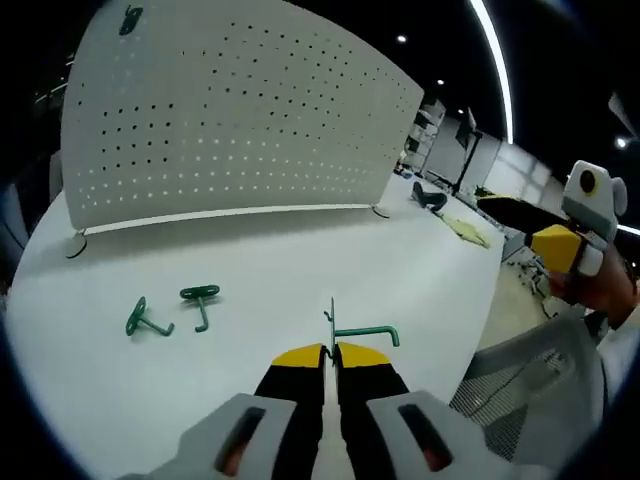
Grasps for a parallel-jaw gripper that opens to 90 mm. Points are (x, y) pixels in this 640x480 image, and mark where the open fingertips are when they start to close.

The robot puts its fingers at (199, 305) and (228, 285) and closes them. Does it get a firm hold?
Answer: No

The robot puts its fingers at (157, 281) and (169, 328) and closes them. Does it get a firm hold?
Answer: No

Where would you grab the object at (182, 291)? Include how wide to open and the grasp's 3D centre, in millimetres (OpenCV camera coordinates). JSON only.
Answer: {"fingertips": [[189, 281], [224, 325]], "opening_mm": 71, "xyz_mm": [-124, 58, 187]}

